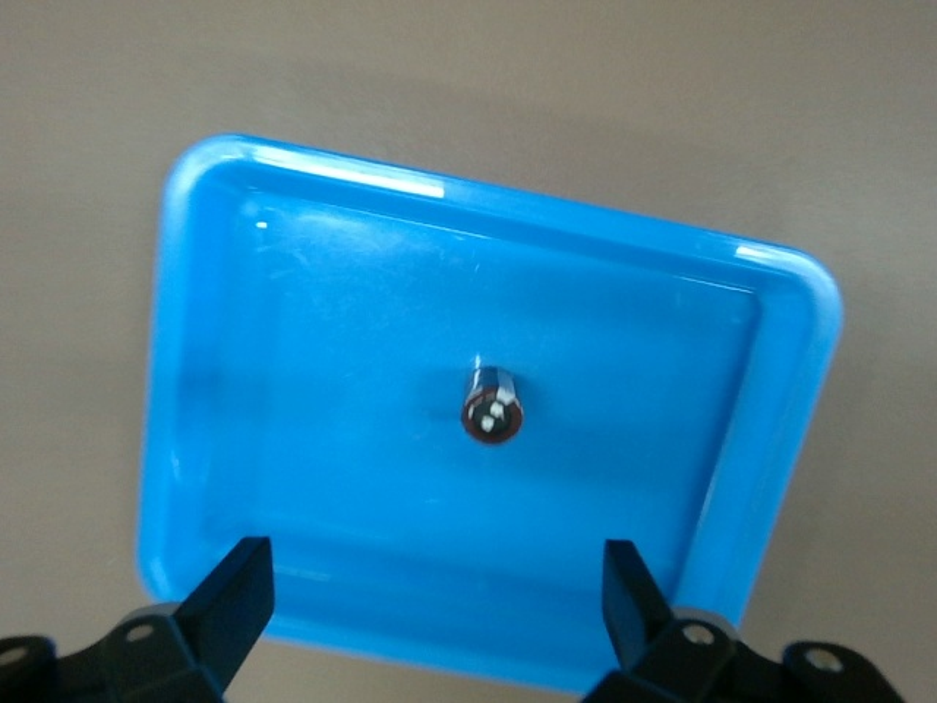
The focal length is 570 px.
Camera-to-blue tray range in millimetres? 296 mm.
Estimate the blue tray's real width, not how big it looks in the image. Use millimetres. 332 mm.
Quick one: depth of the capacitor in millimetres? 271 mm.
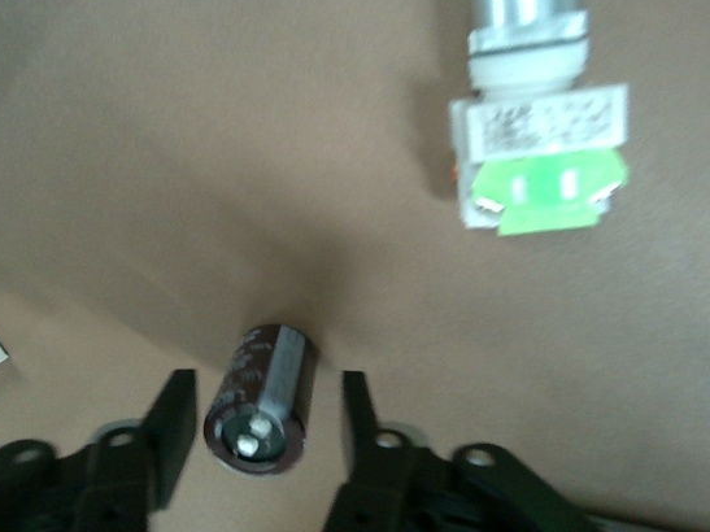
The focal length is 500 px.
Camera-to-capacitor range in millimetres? 140 mm.
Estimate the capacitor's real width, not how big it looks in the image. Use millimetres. 27 mm.
